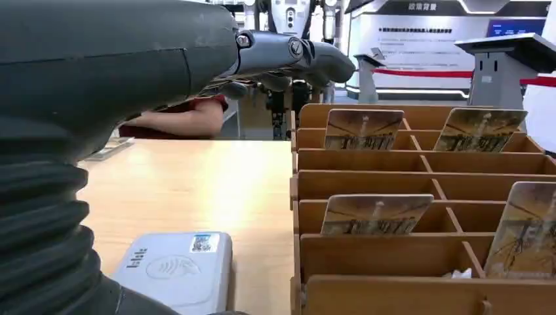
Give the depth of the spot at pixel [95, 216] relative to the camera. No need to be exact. The camera is separated from the spot at pixel [95, 216] by 32 centimetres.
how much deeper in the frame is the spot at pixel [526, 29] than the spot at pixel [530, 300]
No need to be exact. The camera's distance to the spot at pixel [526, 29] is greater than its distance to the spot at pixel [530, 300] by 521 centimetres.
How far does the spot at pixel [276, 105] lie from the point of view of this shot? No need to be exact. In camera coordinates, the spot at pixel [276, 105] has a depth of 231 centimetres.
